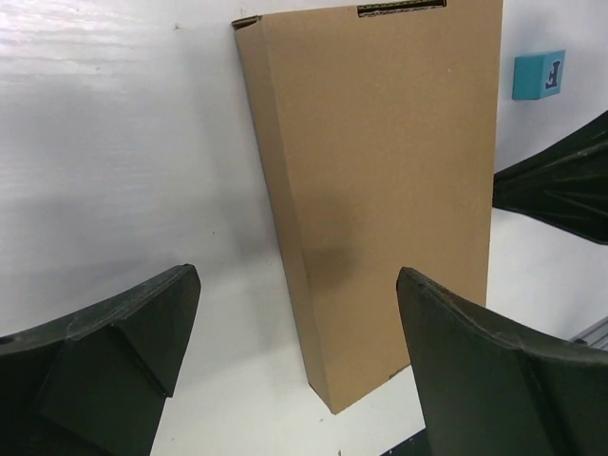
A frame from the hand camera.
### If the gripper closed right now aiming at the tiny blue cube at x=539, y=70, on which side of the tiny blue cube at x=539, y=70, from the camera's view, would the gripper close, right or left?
left

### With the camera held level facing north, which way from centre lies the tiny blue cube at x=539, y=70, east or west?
east

